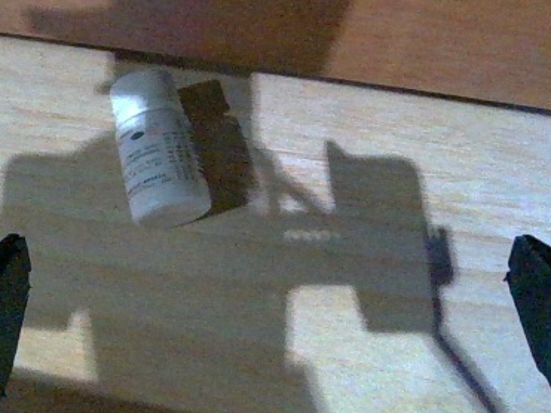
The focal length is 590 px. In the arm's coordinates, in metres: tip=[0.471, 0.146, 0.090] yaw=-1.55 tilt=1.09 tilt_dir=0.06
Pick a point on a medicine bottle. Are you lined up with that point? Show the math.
Medicine bottle: at (168, 193)
Where the gripper would land, going straight down: (261, 387)
Error right in the image ≈ -0.031 m
Error up in the image ≈ 0.057 m
Image right, in the arm's axes = (cos(yaw), sin(yaw)) = (cos(-1.55), sin(-1.55)) = (0.021, -1.000)
Image up, in the arm's axes = (-sin(yaw), cos(yaw)) = (1.000, 0.021)
Move = error right × image right + error up × image up = -0.031 × (0.021, -1.000) + 0.057 × (1.000, 0.021) = (0.056, 0.032) m
New position = tip + move = (0.471, 0.146) + (0.056, 0.032) = (0.527, 0.178) m
Distance to move = √(0.056² + 0.032²) = 0.064 m
Lined up (within 0.02 m)? 0.064 ≥ 0.02, so no
